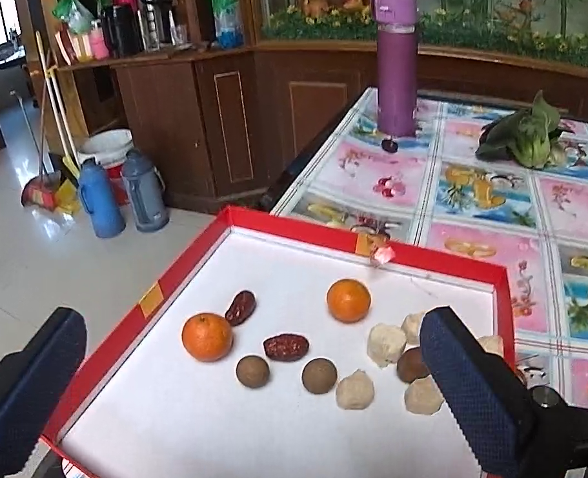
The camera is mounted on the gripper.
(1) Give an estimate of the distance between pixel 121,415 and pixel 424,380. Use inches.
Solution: 7.8 in
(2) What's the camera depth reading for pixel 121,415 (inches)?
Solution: 9.0 in
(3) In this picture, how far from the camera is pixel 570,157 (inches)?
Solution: 20.0 in
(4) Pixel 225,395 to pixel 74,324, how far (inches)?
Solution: 6.8 in
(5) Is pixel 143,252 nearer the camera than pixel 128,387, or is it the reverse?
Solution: Pixel 128,387
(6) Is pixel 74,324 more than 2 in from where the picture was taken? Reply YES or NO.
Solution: YES
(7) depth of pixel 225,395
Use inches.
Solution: 9.7 in
